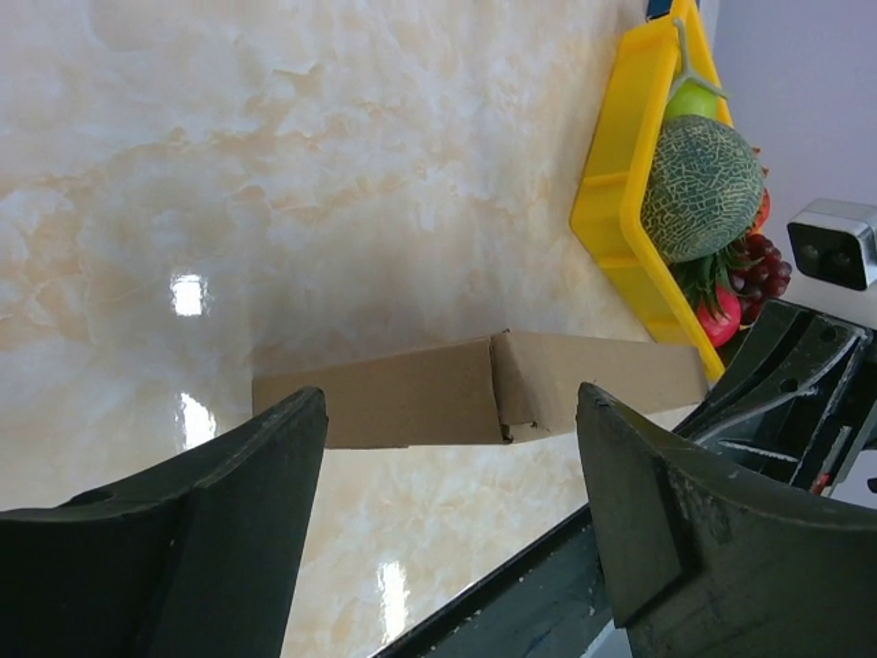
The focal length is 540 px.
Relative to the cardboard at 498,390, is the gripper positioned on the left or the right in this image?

left

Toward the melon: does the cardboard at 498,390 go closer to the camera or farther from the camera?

farther

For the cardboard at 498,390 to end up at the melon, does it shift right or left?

right

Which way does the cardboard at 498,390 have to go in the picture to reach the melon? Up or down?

up

